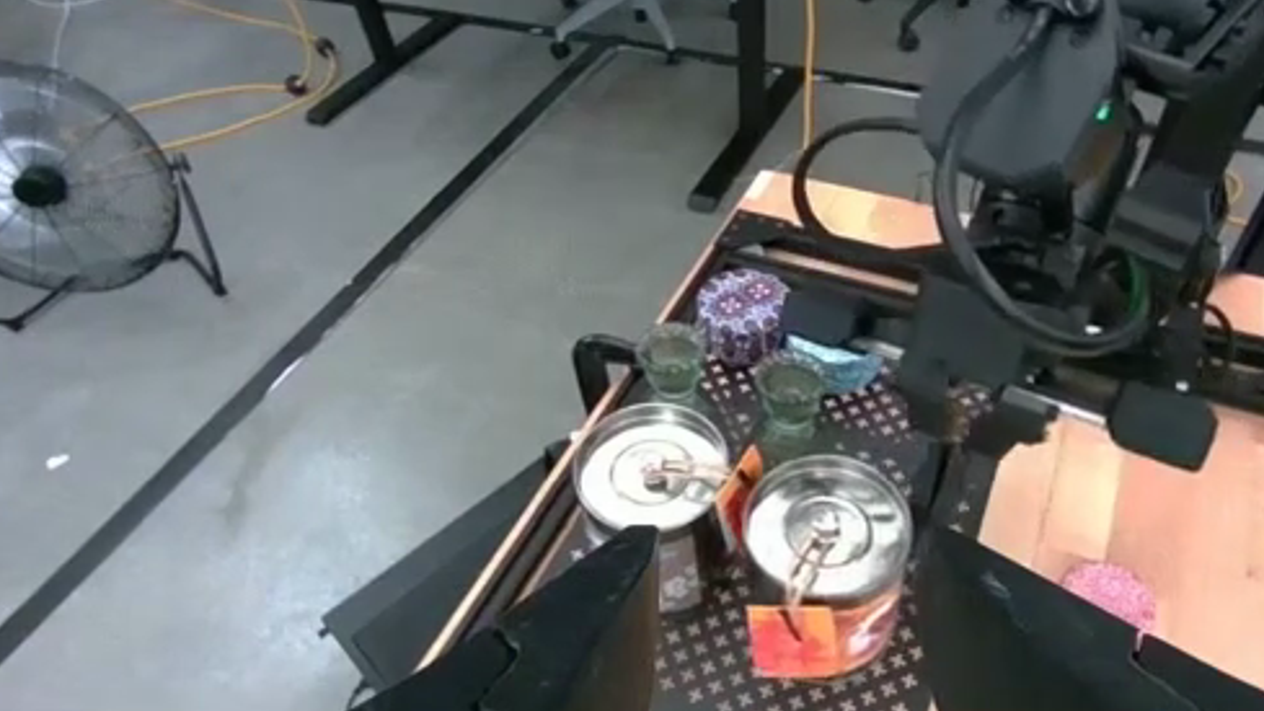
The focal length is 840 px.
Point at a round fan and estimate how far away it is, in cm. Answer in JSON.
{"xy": [32, 164], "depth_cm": 189.9}
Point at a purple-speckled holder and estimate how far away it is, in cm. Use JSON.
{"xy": [743, 293], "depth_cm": 55.3}
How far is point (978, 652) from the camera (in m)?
0.086
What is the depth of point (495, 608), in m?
0.596
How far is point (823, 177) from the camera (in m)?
2.386
